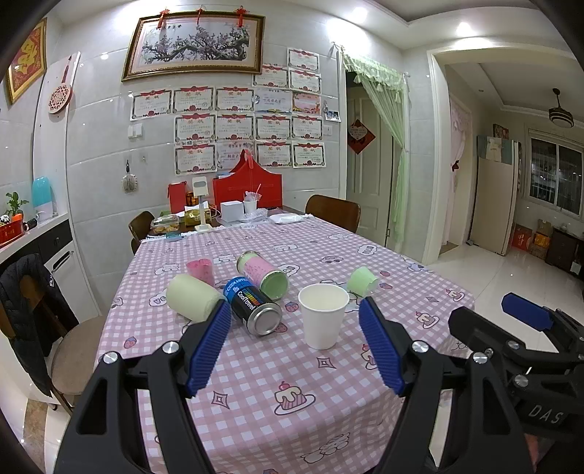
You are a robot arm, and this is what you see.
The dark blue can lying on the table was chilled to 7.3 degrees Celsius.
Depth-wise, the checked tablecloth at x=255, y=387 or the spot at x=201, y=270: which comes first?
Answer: checked tablecloth
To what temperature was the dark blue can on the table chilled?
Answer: 7.3 degrees Celsius
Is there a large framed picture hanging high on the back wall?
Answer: Yes, a large framed picture hangs high on the back wall.
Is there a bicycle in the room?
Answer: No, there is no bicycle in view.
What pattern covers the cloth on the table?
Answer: Small checks with cake drawings
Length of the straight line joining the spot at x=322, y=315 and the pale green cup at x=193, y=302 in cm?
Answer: 21
